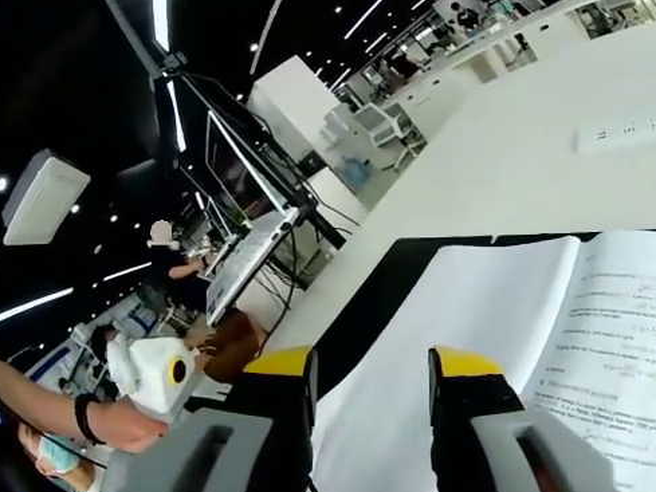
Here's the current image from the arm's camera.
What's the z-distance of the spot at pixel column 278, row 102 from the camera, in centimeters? 400.6 centimeters
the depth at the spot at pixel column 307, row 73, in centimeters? 422.5 centimeters
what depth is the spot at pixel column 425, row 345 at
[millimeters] 236 millimeters
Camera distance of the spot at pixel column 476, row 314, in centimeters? 21.4 centimeters
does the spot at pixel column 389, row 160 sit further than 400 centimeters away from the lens Nope
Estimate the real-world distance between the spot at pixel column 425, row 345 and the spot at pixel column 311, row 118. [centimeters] 443.6 centimeters
